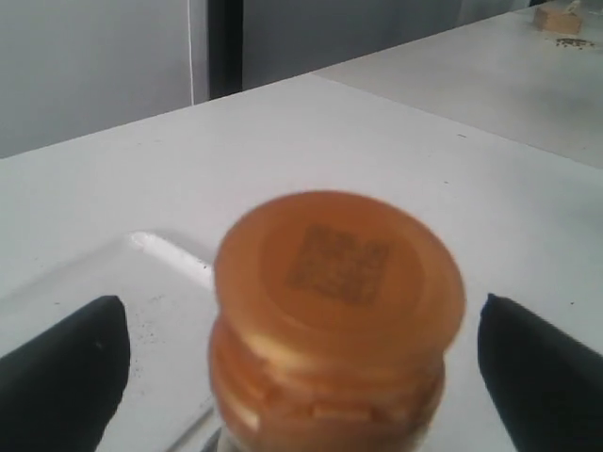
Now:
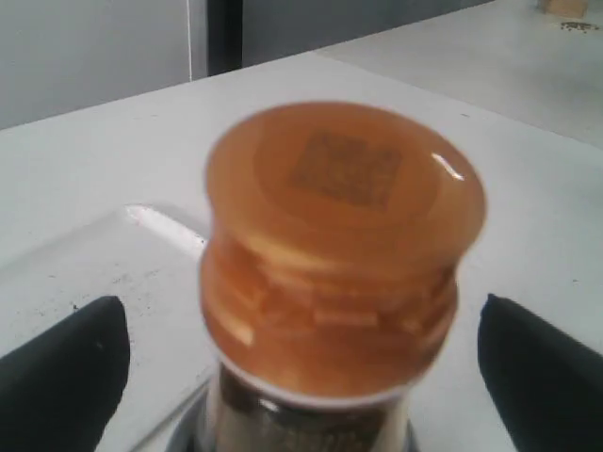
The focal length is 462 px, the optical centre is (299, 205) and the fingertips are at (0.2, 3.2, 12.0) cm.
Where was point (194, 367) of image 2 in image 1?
[197, 395]
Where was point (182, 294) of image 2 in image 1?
[185, 321]
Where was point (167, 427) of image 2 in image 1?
out of view
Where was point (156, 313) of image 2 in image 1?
[160, 341]
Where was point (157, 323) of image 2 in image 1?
[161, 350]
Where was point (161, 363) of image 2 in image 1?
[165, 391]
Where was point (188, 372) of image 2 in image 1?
[192, 400]
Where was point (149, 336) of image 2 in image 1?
[153, 365]
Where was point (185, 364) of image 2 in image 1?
[188, 392]
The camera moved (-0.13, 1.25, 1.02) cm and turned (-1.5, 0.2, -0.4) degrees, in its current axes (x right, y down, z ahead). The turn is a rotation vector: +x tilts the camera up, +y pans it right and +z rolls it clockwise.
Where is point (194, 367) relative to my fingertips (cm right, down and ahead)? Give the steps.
Match in image 1: (197, 395)
Lens distortion: small
Without the rotation = (197, 395) rotated by (1.5, -0.2, 0.4) degrees = (195, 380)
Shift in y = 380 - 367 = 13 px
Pixels from centre = 380 - 205 = 175 px
Depth = (focal length × move down - pixels from centre × move ahead) / shift = (462 × 1.25 - 175 × 1.02) / 13 = (577.5 - 178.5) / 13 = 399 / 13 = 30.7 cm
Right of the camera = (x - centre x) × depth / focal length = (194 - 299) × 30.7 / 462 = -7.0 cm
Down from the camera = (y - centre y) × depth / focal length = (367 - 205) × 30.7 / 462 = 10.8 cm
Offset = (right, down, depth) - fingertips = (-7.0, 10.8, 30.7) - (0.2, 3.2, 12.0) = (-7.2, 7.6, 18.7) cm
Would the fingertips close on that exact spot? no
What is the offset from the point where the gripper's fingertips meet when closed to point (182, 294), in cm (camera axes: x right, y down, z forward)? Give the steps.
Match in image 1: (185, 321)
Lens distortion: small, but the shift is too small to rely on once the turn is undone
Estimated depth ≈ 36.8 cm
Right of the camera = (x - centre x) × depth / focal length = (182 - 299) × 36.8 / 462 = -9.3 cm
Down from the camera = (y - centre y) × depth / focal length = (294 - 205) × 36.8 / 462 = 7.1 cm
Offset = (right, down, depth) - fingertips = (-9.3, 7.1, 36.8) - (0.2, 3.2, 12.0) = (-9.5, 3.9, 24.8) cm
Would the fingertips close on that exact spot? no
